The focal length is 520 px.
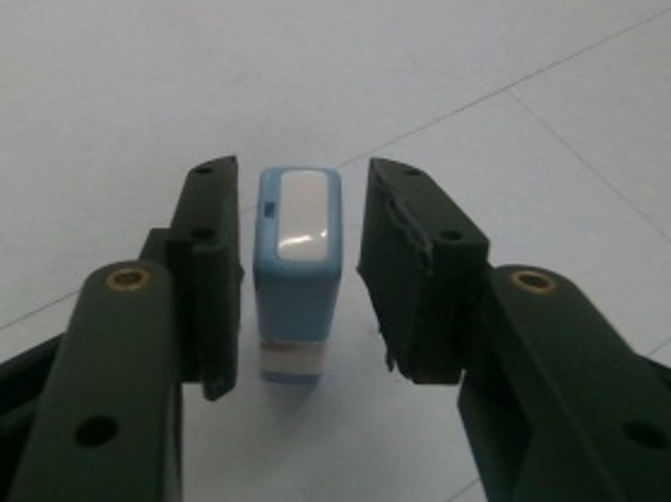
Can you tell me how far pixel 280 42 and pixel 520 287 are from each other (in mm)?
148

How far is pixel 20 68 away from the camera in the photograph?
172mm

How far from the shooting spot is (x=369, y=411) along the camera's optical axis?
0.428 ft

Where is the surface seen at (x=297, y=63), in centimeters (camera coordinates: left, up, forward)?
(1.4, 6.7, 18.7)

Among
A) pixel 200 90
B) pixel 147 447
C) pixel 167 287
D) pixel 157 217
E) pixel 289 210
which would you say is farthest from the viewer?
pixel 200 90

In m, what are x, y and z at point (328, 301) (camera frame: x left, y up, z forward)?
(0.002, -0.009, 0.098)

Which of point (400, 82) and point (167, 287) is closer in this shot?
point (167, 287)

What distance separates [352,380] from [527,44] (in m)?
0.147

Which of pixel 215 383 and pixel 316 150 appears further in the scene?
pixel 316 150

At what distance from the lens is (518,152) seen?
178 mm

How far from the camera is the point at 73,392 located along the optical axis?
51mm

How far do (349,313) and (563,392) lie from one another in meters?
0.086

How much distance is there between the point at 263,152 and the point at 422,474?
103mm

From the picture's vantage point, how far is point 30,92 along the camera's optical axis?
0.168 m

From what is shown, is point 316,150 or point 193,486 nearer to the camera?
point 193,486

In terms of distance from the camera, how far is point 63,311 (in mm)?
133

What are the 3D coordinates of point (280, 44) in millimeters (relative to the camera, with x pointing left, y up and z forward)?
(21, 76, 191)

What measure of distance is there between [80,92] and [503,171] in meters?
0.143

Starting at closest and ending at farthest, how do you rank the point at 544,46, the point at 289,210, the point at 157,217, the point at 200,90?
the point at 289,210, the point at 157,217, the point at 200,90, the point at 544,46

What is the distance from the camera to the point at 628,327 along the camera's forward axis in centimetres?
15.2

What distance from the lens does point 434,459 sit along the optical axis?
12.7cm

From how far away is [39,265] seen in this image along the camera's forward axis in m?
0.138

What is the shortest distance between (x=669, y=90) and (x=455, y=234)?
0.160m
